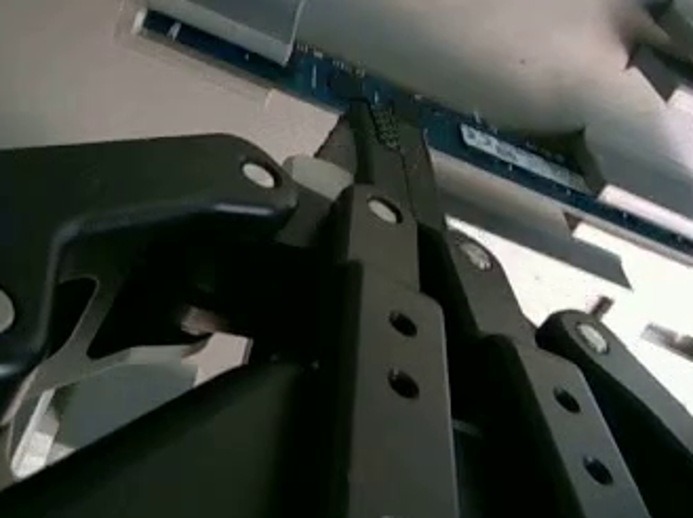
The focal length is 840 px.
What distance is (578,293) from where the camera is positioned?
218 millimetres

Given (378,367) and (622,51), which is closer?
(378,367)

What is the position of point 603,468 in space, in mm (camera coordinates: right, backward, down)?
(27, -89, 22)

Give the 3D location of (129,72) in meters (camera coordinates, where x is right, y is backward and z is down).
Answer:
(-0.052, -0.195, -0.045)

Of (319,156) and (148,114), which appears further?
(148,114)

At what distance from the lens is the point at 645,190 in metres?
0.191

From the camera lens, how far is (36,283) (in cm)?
8.0

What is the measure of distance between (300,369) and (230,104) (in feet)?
0.396

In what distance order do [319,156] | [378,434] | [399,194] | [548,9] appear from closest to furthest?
1. [378,434]
2. [399,194]
3. [319,156]
4. [548,9]

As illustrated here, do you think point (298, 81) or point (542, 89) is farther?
point (542, 89)

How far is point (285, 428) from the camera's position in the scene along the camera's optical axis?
83mm

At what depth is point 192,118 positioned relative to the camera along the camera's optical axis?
0.202m

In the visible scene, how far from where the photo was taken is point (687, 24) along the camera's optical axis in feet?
0.575

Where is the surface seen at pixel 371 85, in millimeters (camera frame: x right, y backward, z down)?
(6, -187, -39)

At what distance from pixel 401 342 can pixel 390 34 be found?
0.376 feet

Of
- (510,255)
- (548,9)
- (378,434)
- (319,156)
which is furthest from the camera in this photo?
(510,255)

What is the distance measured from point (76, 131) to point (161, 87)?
26mm

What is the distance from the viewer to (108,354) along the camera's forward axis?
0.114 m

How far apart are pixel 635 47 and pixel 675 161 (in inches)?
1.29

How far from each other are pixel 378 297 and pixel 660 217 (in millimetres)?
114

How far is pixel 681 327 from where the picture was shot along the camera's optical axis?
246 mm

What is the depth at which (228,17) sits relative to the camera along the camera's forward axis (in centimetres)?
16.2

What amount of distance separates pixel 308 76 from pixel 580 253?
0.286 ft
